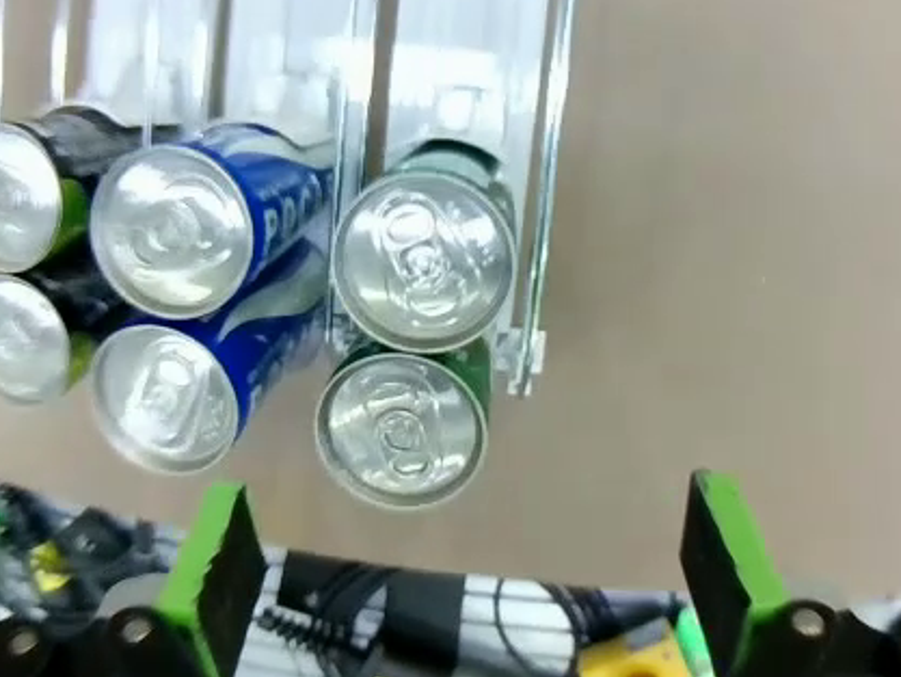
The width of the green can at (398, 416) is 50 millimetres.
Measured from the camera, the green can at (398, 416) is 222 millimetres away.
